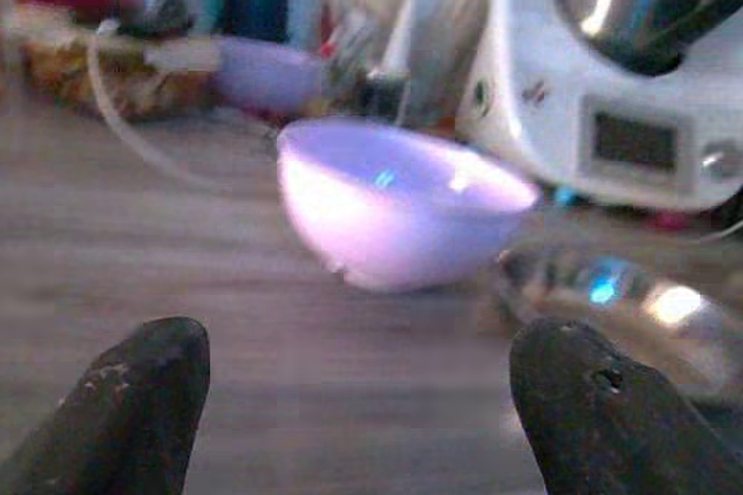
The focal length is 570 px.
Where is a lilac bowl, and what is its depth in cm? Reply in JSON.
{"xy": [402, 212], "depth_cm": 27.0}
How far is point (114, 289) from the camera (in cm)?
26.6
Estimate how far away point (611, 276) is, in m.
0.334
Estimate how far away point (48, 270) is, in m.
0.269
